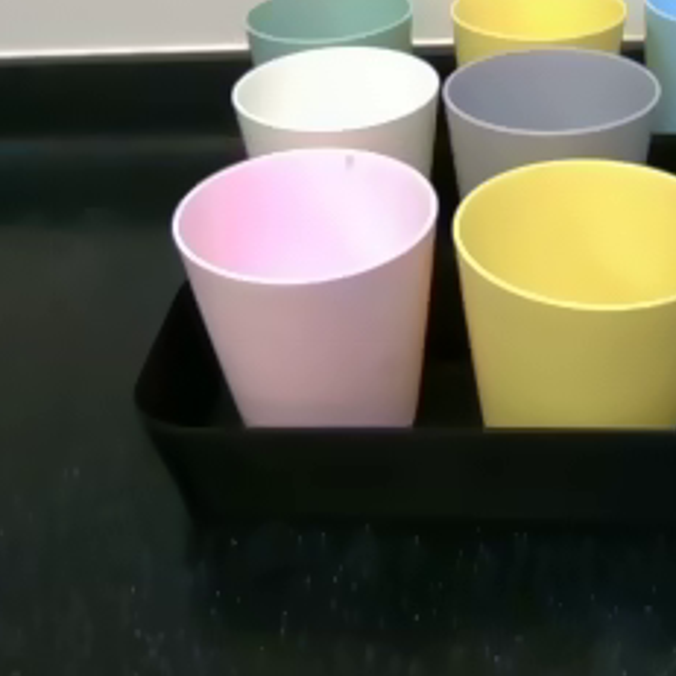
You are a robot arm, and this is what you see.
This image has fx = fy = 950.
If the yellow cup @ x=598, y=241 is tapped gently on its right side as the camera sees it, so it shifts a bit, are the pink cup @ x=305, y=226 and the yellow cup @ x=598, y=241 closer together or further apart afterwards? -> Closer together
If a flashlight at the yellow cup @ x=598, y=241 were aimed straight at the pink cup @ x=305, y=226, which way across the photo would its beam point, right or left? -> Left
